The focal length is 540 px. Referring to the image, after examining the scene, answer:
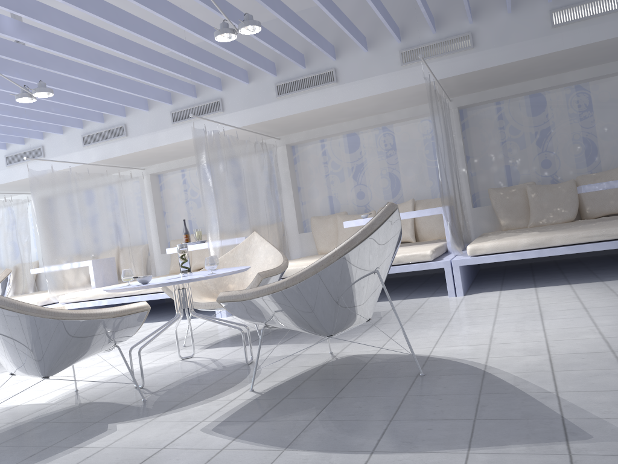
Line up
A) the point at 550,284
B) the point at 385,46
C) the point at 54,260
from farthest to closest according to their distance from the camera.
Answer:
the point at 54,260 → the point at 385,46 → the point at 550,284

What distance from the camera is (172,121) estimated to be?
6.42 meters

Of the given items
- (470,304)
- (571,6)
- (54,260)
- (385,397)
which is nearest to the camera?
(385,397)

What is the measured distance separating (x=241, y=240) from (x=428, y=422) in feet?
13.7

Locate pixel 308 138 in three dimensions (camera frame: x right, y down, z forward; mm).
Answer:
(-12, -1208, 6891)

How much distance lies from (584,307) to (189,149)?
522 cm

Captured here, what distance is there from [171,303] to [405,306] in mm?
4235

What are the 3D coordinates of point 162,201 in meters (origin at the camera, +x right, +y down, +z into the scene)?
(-2.20, -0.46, 8.00)

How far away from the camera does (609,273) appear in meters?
4.35

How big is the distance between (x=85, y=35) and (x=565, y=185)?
4.87m

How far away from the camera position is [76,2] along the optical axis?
369 centimetres

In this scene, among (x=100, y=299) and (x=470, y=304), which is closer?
(x=470, y=304)

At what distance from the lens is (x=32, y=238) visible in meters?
8.99

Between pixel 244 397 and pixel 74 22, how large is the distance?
332 cm

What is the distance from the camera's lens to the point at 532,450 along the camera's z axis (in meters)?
1.45

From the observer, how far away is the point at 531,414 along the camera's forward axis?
1699 millimetres

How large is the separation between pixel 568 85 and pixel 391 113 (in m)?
1.95

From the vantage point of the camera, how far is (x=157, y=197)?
25.9 feet

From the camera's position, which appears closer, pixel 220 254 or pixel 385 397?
pixel 385 397

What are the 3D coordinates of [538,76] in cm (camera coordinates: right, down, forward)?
(248, -168, 577)

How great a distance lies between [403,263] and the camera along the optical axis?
14.7ft

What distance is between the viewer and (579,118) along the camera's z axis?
593 centimetres

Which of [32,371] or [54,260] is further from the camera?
[54,260]
